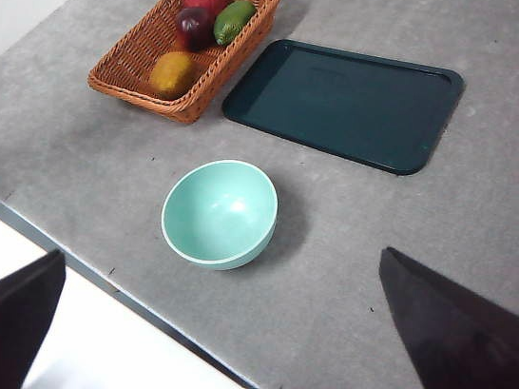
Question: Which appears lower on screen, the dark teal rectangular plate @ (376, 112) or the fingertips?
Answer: the fingertips

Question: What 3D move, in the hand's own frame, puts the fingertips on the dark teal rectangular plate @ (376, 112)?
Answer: right: 184 millimetres; down: 62 millimetres; forward: 394 millimetres

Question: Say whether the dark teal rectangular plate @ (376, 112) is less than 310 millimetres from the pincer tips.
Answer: no

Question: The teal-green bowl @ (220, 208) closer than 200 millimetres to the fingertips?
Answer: no

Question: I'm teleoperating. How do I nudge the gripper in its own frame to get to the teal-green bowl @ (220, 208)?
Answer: left: 3 millimetres; down: 155 millimetres; forward: 327 millimetres

